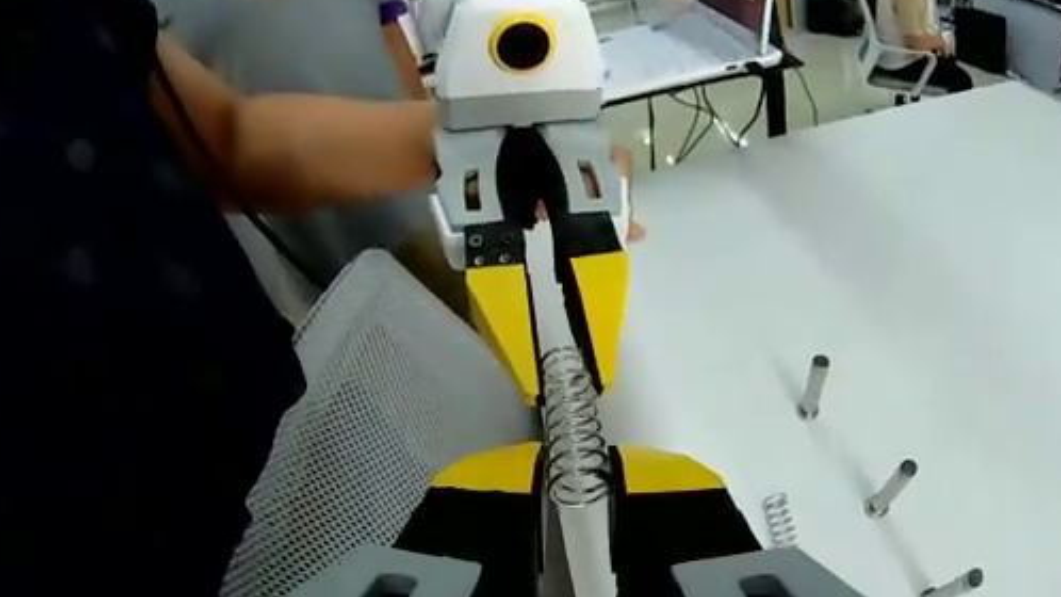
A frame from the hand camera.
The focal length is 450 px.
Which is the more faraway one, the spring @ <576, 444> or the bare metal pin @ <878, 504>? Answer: the bare metal pin
